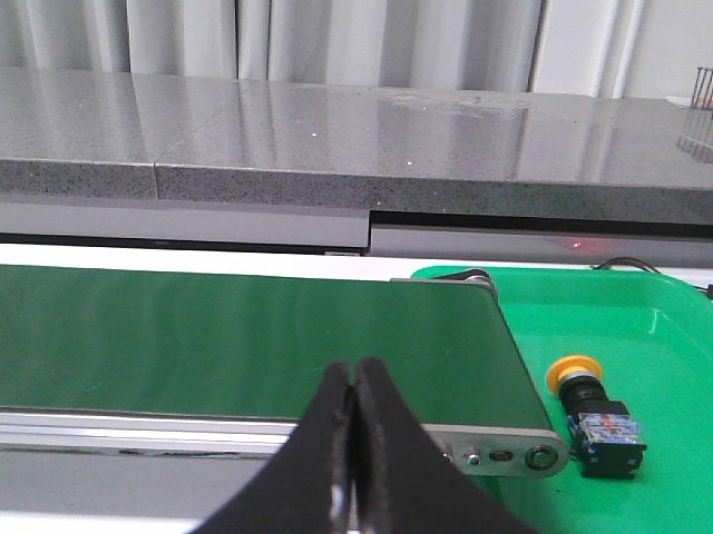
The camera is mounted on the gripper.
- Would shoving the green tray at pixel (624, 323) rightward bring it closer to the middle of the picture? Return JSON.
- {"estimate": "no"}
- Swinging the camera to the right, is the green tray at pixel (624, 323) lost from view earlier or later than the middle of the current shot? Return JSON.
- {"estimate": "later"}
